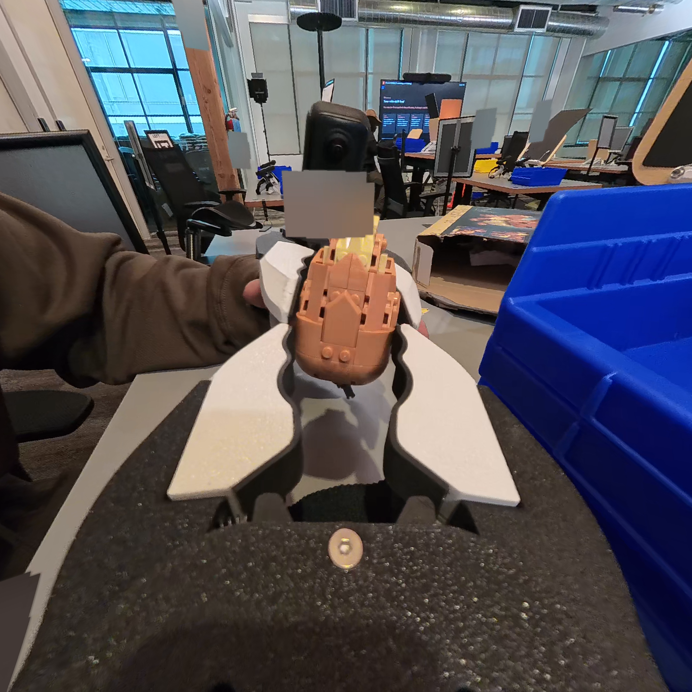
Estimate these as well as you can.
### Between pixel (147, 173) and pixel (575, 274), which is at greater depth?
Pixel (147, 173)

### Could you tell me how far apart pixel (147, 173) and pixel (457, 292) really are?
193.7 cm

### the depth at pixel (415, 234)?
74.1 cm

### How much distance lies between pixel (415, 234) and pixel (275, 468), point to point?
76.7 cm

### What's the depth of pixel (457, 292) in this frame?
45.5 cm

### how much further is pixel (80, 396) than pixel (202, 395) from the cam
33.8 cm

